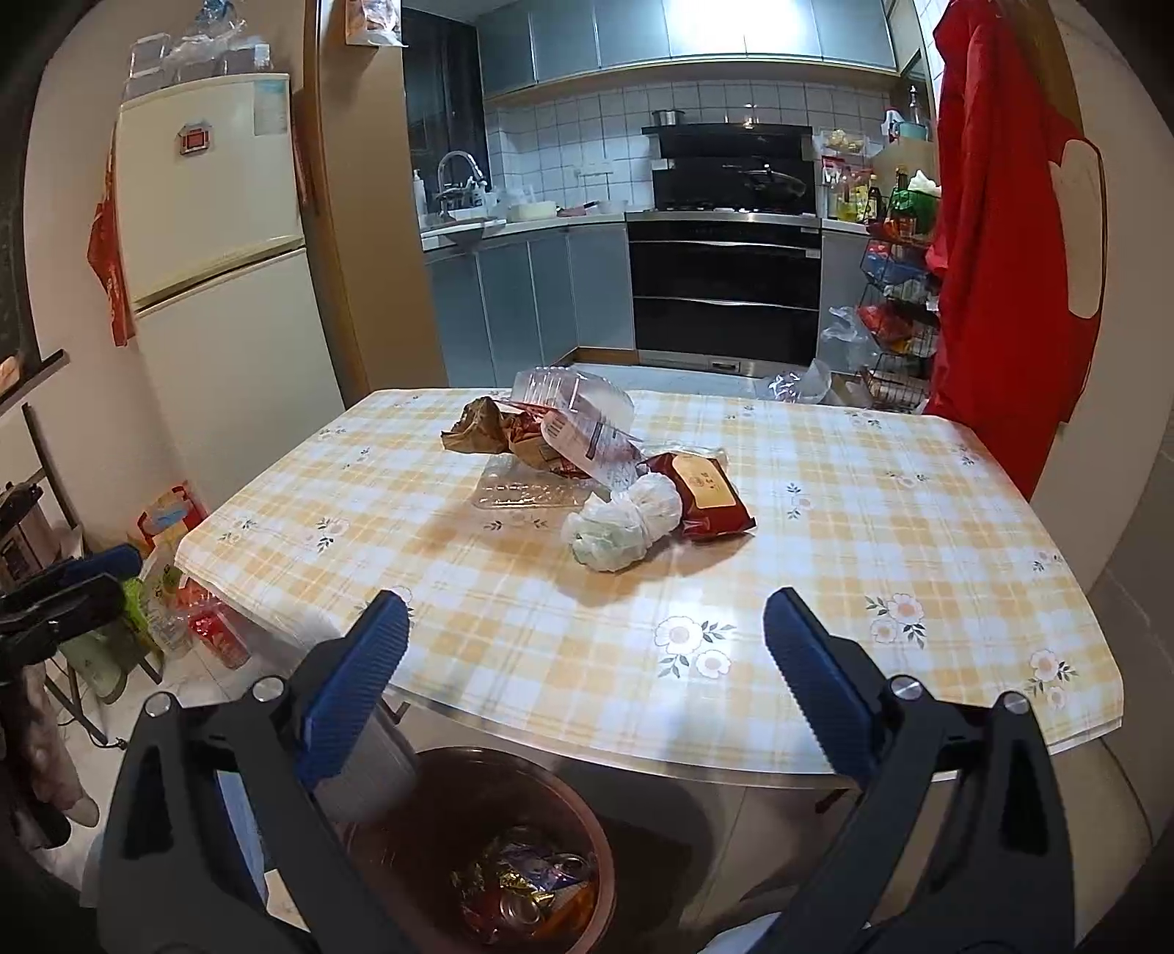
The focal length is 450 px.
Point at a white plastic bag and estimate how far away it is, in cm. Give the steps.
Position in the image: (609, 538)
Edges: (571, 549), (679, 497)
Apparent size = √((679 − 571)² + (549 − 497)²) = 120 px
Real size ≈ 10.6 cm
Distance from the camera = focal length × real size / apparent size = 450 × 10.6 / 120 = 39.8 cm
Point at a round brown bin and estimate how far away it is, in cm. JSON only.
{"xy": [470, 793], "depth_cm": 38.3}
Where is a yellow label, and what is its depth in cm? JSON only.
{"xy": [698, 472], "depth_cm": 45.1}
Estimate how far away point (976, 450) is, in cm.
50.8
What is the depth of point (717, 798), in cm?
58.6
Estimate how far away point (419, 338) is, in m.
1.208
